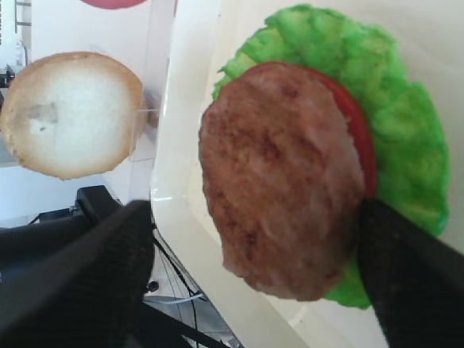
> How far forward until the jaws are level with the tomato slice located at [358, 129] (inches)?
0.9 inches.
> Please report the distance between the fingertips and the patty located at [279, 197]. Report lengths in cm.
1.1 centimetres.
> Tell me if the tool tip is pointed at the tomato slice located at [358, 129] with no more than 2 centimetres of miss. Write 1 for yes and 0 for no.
0
